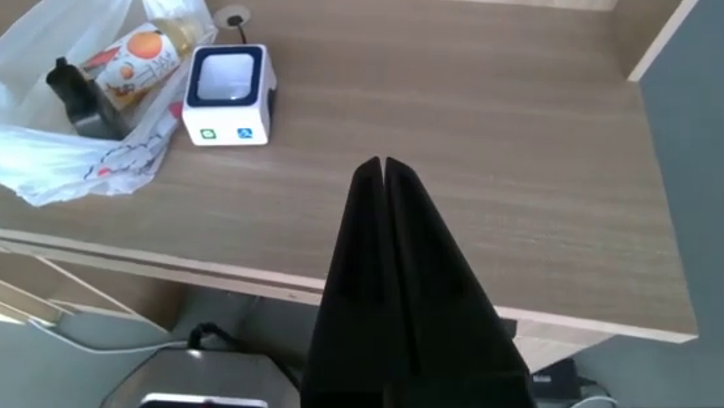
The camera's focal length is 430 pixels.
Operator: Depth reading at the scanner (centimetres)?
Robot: 49.0cm
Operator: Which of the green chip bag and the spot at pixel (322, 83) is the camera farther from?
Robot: This photo doesn't show any green chip bag.
